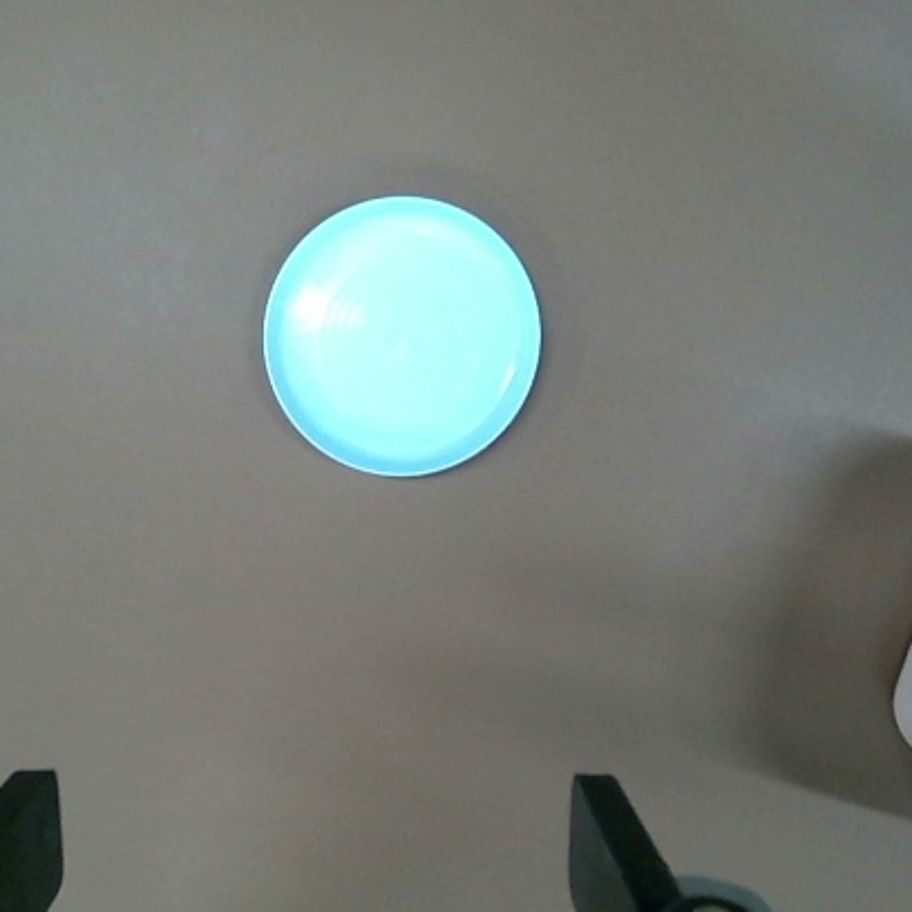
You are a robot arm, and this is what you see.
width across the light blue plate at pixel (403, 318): 7.3 in
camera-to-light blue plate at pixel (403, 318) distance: 23.3 in
